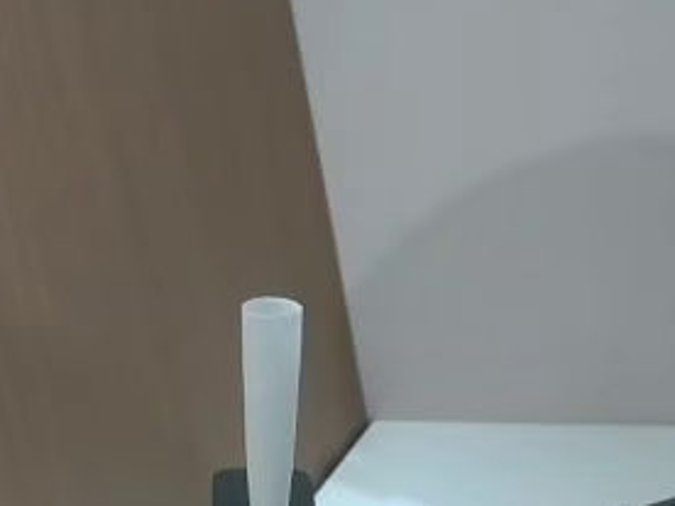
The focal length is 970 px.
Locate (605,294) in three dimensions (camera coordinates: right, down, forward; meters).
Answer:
(0.205, 0.033, 0.775)

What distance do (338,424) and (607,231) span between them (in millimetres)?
269

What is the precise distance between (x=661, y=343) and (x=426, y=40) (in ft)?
0.969

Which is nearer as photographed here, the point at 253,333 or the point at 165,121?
the point at 253,333

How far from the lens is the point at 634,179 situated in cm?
74.0

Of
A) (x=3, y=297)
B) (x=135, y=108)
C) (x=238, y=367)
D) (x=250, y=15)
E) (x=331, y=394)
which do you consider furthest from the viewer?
(x=331, y=394)

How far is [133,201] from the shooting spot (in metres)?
0.572

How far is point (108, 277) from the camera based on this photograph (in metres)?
0.547

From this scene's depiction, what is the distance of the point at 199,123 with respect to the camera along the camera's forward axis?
649mm

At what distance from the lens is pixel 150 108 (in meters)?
0.594

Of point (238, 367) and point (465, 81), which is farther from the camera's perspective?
point (465, 81)

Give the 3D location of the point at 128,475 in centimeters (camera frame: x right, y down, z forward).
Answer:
(-12.3, 13.1, 55.4)

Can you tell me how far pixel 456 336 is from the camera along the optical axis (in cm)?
82.9

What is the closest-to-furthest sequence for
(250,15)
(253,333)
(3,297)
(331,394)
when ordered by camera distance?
1. (253,333)
2. (3,297)
3. (250,15)
4. (331,394)

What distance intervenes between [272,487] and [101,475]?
40.3cm

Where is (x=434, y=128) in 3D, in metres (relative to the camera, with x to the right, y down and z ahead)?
(0.074, -0.098, 0.780)

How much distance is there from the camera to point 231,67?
69.3 cm

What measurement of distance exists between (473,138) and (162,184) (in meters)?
0.276

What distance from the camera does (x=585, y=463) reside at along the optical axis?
75.0 cm

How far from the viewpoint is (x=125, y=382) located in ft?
1.826

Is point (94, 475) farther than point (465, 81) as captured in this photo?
No

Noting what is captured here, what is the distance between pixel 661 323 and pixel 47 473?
1.602ft

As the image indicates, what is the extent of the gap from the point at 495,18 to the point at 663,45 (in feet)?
0.390
